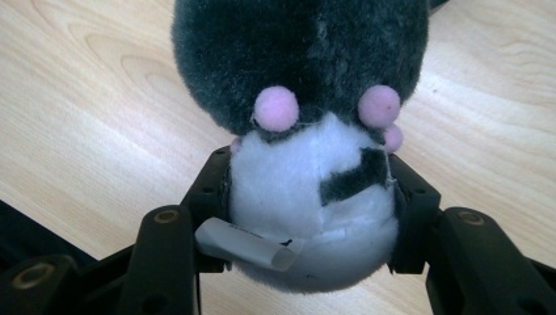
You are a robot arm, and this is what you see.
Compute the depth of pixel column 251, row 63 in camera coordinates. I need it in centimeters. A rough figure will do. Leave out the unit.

6

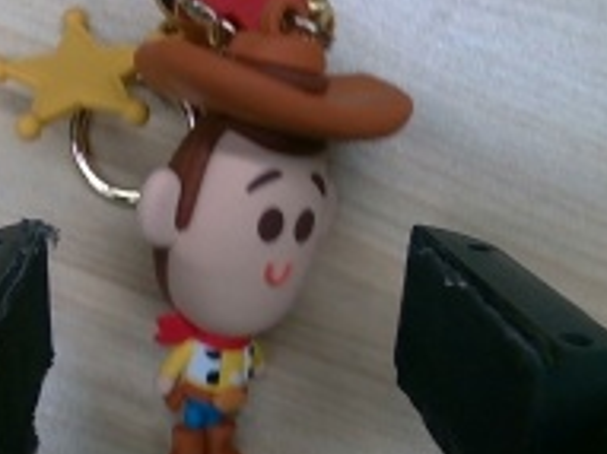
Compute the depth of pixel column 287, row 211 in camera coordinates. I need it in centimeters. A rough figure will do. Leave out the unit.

10

